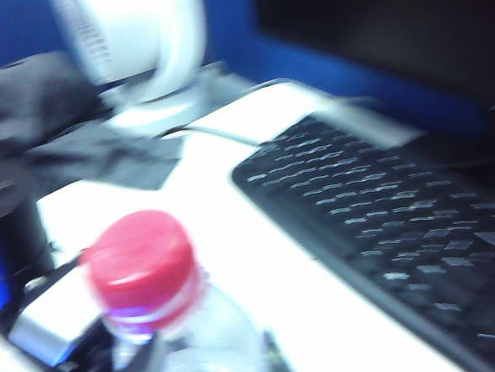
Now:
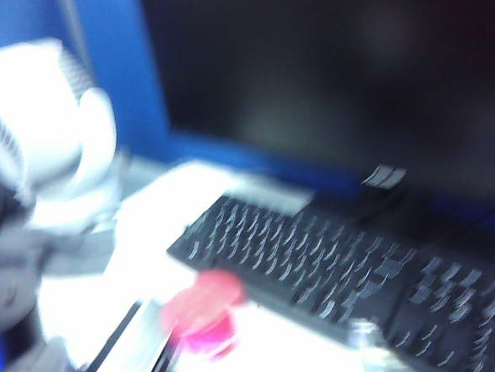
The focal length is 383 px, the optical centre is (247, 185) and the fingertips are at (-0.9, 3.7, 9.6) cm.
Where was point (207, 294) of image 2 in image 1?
[151, 230]
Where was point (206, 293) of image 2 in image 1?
[151, 229]
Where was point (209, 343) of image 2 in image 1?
[132, 306]
